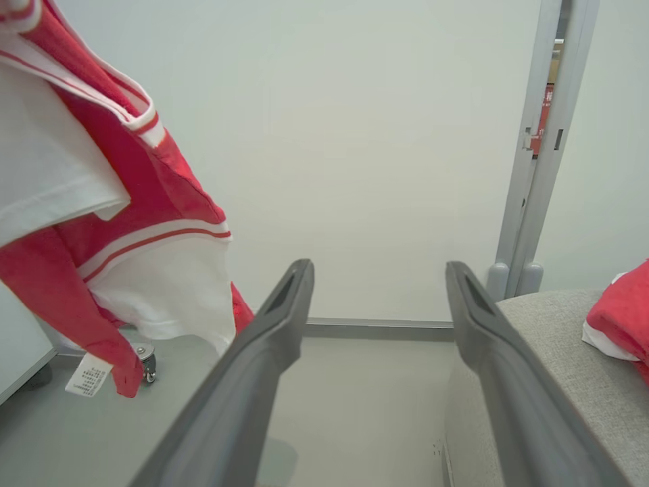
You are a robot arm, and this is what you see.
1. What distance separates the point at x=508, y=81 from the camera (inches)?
19.9 inches from the camera.
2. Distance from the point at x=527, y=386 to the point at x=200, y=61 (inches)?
Estimated: 26.4 inches.
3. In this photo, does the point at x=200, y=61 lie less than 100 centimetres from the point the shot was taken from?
Yes
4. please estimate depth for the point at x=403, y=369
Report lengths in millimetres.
It's roughly 711 millimetres from the lens.
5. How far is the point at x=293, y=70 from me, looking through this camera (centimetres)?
Approximately 56.8 centimetres.
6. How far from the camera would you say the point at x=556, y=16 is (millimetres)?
About 453 millimetres from the camera.
